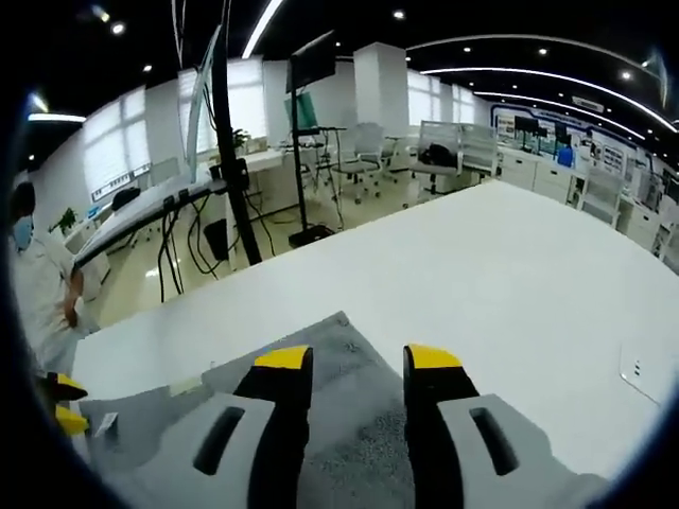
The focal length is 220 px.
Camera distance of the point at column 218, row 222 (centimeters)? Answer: Its depth is about 167 cm.
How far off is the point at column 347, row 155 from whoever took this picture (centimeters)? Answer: 299 cm.
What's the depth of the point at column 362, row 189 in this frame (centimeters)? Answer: About 307 cm.
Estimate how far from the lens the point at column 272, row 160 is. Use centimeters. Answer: 160 cm from the camera.
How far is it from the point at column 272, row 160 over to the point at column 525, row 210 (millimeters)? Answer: They're about 1679 mm apart.
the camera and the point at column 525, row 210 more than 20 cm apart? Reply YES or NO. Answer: YES
